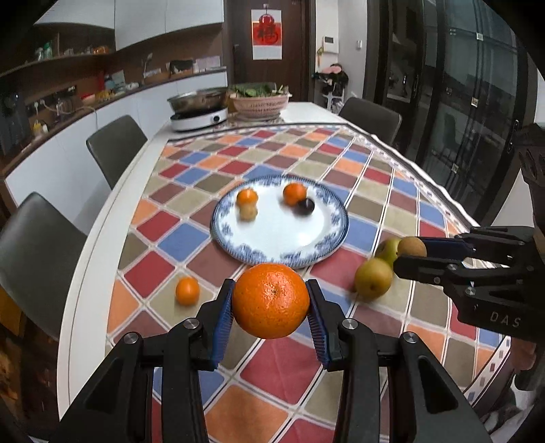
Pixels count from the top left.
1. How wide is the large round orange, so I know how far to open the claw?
0.038 m
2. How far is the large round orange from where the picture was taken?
0.086 m
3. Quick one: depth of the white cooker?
0.677 m
